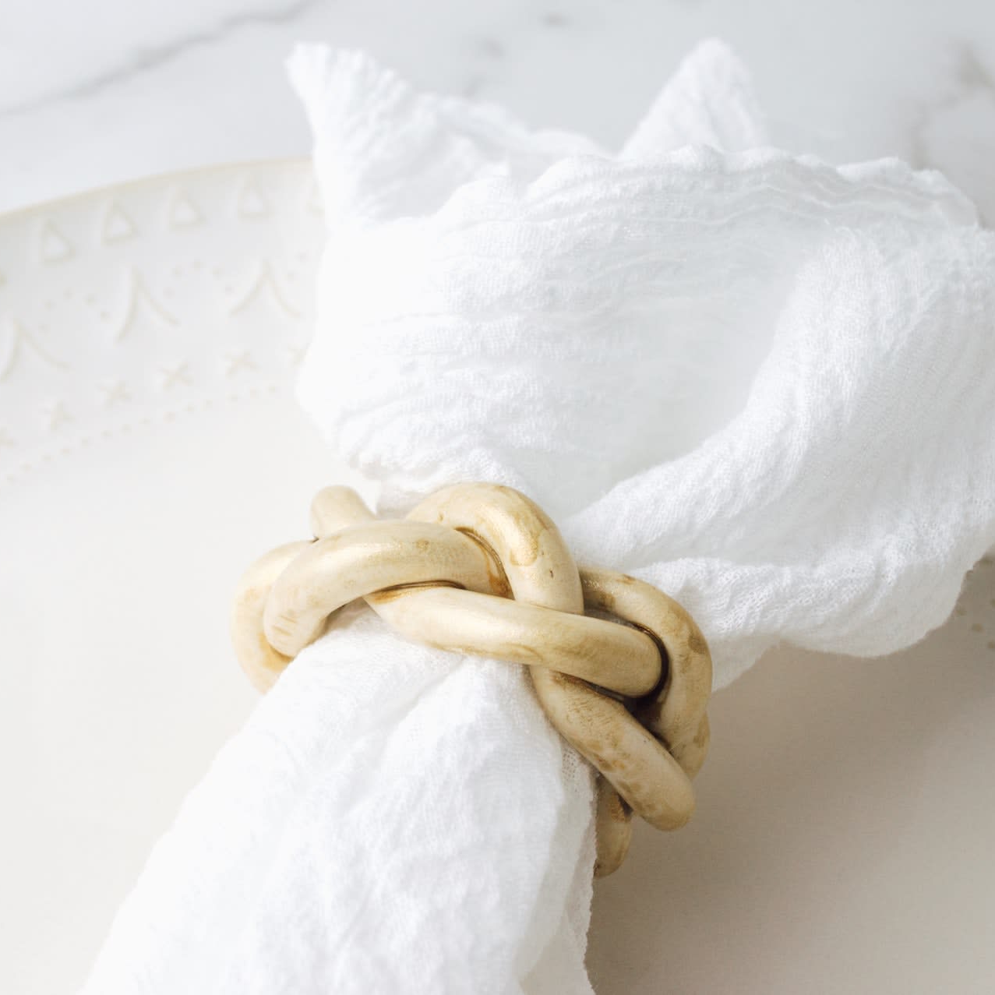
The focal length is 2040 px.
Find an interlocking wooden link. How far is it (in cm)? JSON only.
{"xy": [516, 619], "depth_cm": 23.5}
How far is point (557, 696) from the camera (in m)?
0.241
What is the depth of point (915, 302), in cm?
26.8
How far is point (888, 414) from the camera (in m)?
0.266
